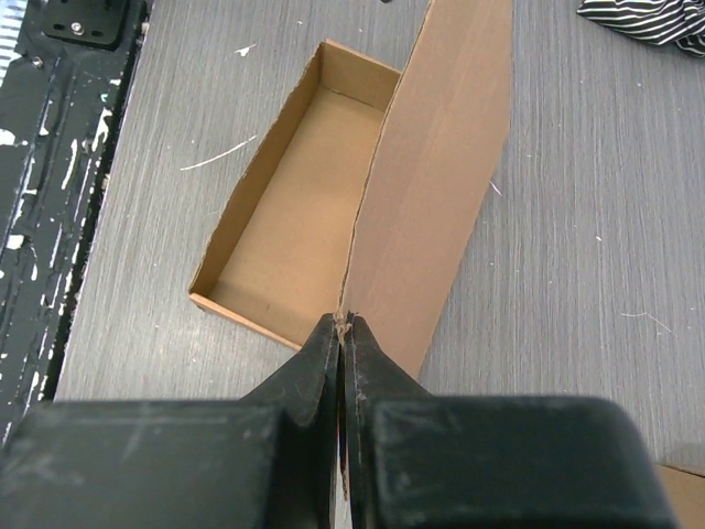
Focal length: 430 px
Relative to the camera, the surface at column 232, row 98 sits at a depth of 43.0 centimeters.
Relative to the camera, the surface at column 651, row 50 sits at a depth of 50.6 centimeters.
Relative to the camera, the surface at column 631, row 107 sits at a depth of 48.6 centimeters.
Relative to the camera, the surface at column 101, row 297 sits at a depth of 37.7 centimeters.
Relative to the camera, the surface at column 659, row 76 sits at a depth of 50.0 centimeters.
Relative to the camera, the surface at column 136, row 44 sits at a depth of 43.3 centimeters.
